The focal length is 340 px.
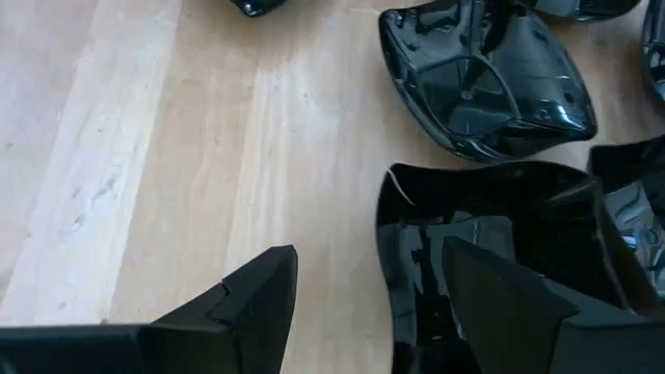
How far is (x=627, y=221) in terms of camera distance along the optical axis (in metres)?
0.16

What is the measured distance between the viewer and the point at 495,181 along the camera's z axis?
14.3 centimetres

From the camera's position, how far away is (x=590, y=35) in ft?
0.63

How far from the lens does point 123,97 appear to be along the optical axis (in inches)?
6.78

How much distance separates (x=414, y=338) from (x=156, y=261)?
120 millimetres

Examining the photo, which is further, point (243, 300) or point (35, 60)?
point (35, 60)

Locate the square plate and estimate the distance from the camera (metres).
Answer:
(490, 231), 0.155 metres

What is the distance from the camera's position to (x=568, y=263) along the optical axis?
0.14 m

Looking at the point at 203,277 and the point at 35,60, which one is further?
the point at 35,60

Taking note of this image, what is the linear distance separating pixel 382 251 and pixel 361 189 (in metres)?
0.03

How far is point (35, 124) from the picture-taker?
166 mm

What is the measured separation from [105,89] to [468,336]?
0.650ft

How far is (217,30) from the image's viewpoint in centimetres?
18.5

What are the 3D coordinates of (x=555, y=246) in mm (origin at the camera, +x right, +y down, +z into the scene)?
(94, 24, 142)

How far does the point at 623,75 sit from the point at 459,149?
119mm

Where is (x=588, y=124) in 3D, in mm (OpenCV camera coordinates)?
(107, -28, 141)

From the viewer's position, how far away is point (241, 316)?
0.06 metres

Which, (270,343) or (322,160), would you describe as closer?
(270,343)
